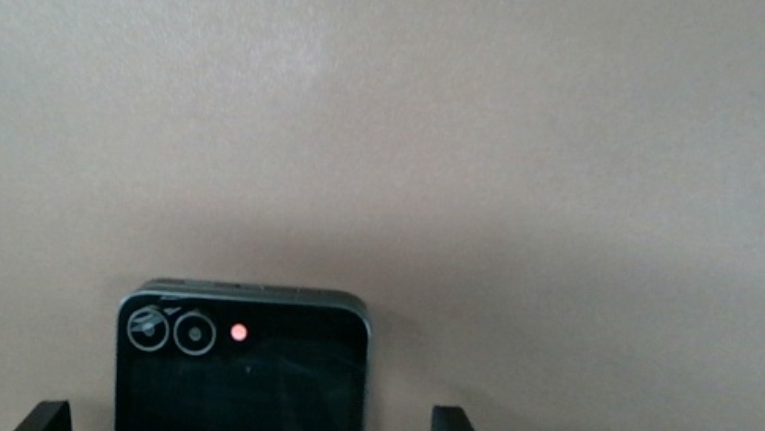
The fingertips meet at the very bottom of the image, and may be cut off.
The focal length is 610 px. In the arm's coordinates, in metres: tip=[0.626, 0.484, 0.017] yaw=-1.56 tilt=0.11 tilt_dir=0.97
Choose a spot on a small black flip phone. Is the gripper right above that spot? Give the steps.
Small black flip phone: at (238, 425)
Going straight down, the gripper lands at: (260, 409)
Error right in the image ≈ -0.006 m
Error up in the image ≈ -0.005 m
Image right, in the arm's axes = (cos(yaw), sin(yaw)) = (cos(-1.56), sin(-1.56)) = (0.011, -1.000)
Image up, in the arm's axes = (-sin(yaw), cos(yaw)) = (1.000, 0.011)
Move = error right · image right + error up · image up = -0.006 · (0.011, -1.000) + (-0.005) · (1.000, 0.011) = (-0.005, 0.006) m
Target = tip + move = (0.626, 0.484) + (-0.005, 0.006) = (0.621, 0.490) m
Distance to move = √((-0.005)² + 0.006²) = 0.008 m
Lined up (within 0.02 m)? 0.008 < 0.02, so yes
